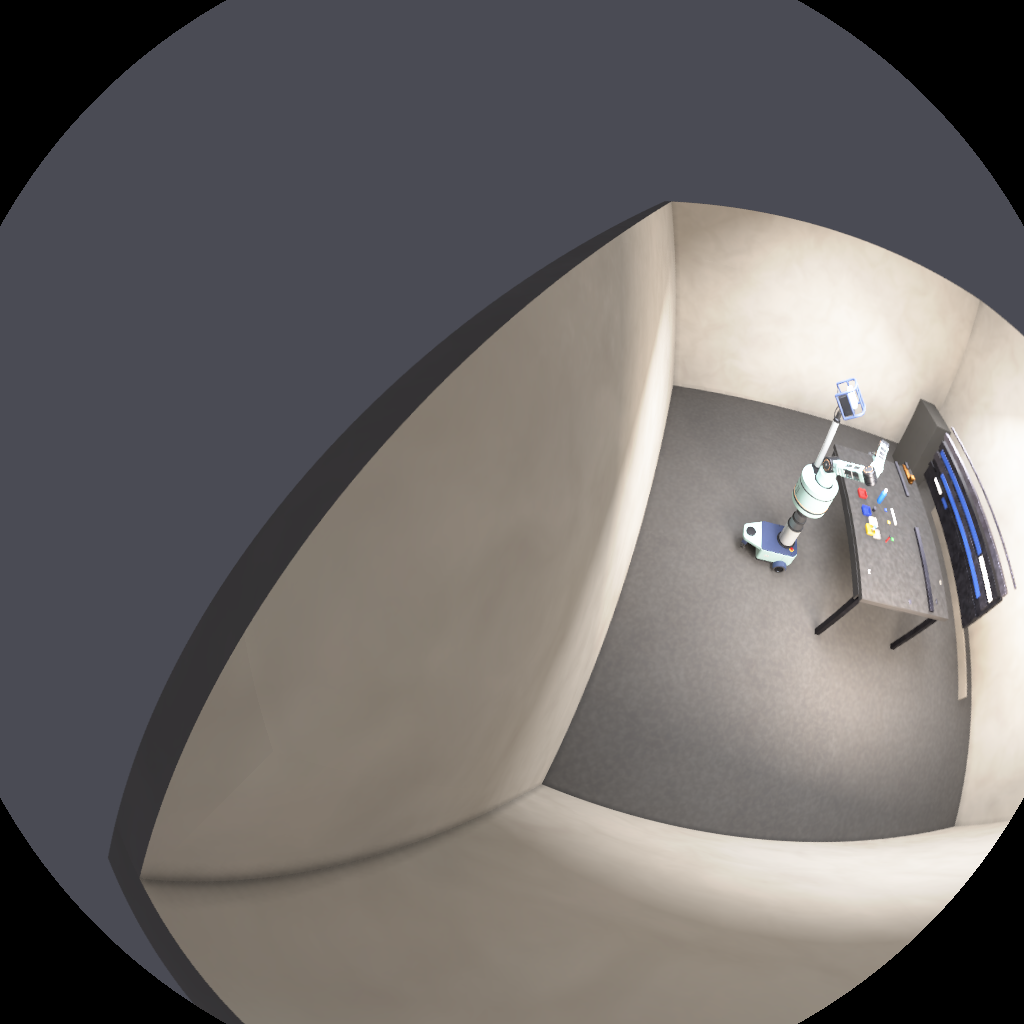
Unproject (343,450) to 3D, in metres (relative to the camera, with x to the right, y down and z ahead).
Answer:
(-0.176, -0.064, 0.337)

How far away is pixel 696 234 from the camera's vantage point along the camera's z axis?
112.04 inches

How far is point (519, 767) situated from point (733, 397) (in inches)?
204.93

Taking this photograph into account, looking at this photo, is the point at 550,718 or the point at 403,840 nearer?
the point at 403,840

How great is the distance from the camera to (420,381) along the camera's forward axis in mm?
394

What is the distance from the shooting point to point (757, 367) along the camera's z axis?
3758mm

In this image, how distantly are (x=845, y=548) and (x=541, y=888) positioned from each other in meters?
4.003

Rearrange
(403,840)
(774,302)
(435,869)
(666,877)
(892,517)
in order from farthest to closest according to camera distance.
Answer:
(774,302) > (892,517) > (666,877) > (403,840) > (435,869)

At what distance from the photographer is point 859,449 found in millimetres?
3159

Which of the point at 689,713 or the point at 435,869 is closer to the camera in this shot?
the point at 435,869

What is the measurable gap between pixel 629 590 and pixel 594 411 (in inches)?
92.74

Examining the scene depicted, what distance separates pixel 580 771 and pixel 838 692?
230.2cm

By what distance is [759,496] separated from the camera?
3190mm

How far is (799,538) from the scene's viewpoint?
2.762m

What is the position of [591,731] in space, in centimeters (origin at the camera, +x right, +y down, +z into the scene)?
(60.2, 166.2, 227.6)

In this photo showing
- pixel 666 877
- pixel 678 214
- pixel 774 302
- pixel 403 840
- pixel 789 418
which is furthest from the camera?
pixel 789 418

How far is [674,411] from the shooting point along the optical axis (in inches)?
169.62

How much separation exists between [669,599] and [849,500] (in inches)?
74.30

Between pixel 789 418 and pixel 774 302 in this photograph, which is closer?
pixel 774 302

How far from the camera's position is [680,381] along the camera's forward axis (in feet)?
15.027

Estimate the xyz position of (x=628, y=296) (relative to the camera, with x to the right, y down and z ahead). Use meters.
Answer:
(0.449, -0.830, 1.136)

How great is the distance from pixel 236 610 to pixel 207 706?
0.090 metres

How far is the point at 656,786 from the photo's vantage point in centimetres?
187.4
